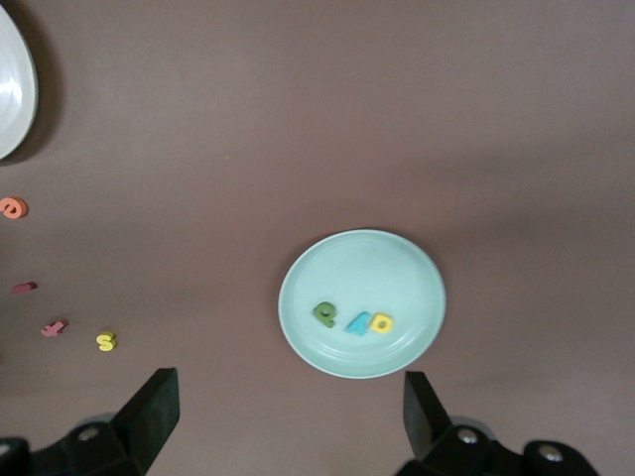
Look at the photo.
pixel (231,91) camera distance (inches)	16.2
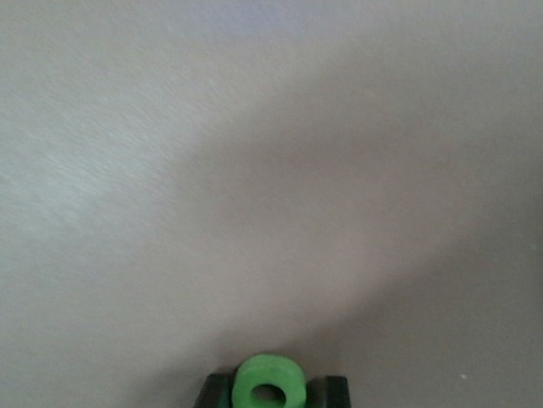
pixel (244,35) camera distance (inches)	5.8
